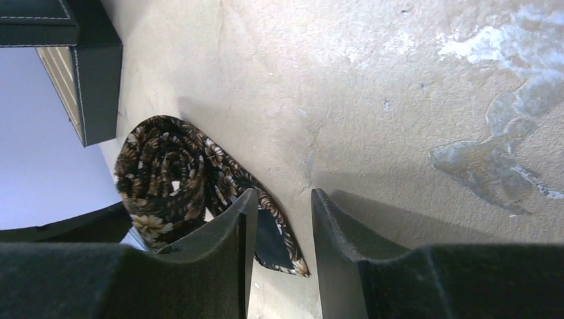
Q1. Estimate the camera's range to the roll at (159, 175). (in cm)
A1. 22.6 centimeters.

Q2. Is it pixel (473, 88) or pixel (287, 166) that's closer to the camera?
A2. Pixel (473, 88).

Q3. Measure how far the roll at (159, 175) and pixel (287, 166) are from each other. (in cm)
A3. 11.6 centimeters.

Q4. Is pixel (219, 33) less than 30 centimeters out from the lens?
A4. Yes.

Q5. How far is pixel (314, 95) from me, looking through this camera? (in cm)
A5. 13.6 centimeters.

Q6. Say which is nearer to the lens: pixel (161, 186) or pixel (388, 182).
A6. Pixel (388, 182).

